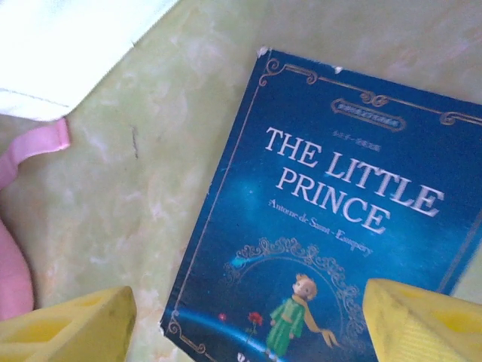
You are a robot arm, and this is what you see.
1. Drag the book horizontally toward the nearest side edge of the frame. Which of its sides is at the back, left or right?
left
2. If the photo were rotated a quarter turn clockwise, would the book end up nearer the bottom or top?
bottom
